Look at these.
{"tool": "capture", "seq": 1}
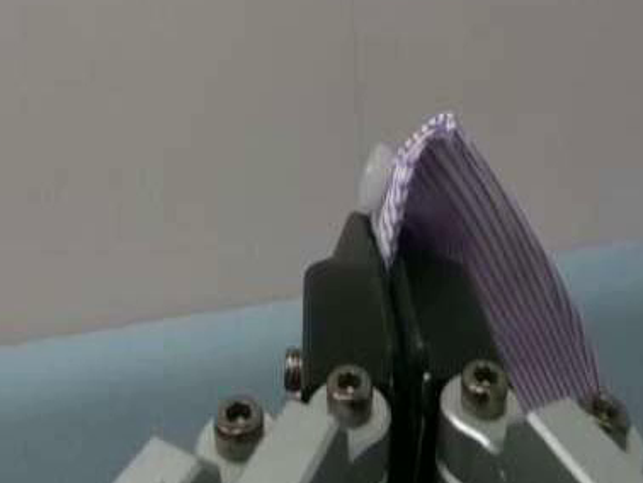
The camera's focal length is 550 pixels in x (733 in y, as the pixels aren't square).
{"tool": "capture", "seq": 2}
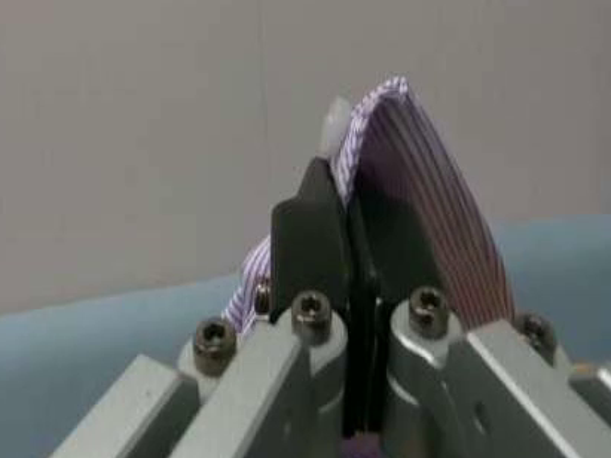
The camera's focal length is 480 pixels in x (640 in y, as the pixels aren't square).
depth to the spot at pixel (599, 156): 82.1 cm
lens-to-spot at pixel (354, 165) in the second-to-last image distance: 65.4 cm
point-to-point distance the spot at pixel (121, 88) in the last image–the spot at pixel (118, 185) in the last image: 9.8 cm
